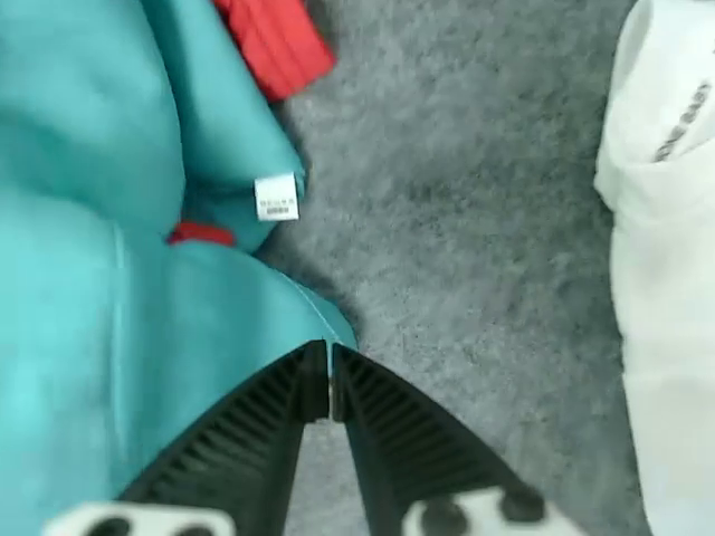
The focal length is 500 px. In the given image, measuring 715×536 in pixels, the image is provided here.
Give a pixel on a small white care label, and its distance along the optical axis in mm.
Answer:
[278,197], 169 mm

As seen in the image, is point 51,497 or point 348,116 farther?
point 348,116

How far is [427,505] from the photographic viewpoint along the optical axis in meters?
0.08

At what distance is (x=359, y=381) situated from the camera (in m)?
0.12

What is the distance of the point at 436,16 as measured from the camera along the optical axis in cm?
17.4

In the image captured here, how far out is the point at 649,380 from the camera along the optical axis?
17.2cm

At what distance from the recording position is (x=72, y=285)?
0.368ft

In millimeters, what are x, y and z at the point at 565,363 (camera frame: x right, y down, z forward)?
(75, 33, 181)

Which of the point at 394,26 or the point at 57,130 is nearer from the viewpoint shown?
the point at 57,130

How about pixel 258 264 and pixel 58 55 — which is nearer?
pixel 58 55

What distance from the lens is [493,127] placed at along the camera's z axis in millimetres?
176

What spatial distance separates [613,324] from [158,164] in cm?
15.9

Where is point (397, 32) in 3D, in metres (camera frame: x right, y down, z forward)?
(0.014, -0.082, 0.175)

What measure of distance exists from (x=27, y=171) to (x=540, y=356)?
16.6 cm

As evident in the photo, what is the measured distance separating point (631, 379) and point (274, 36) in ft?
0.54

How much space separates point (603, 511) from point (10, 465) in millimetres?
187

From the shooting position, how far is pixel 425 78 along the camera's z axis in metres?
0.18

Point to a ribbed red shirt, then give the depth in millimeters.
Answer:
(274, 44), 161 millimeters

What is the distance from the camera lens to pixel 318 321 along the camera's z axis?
16.8 cm
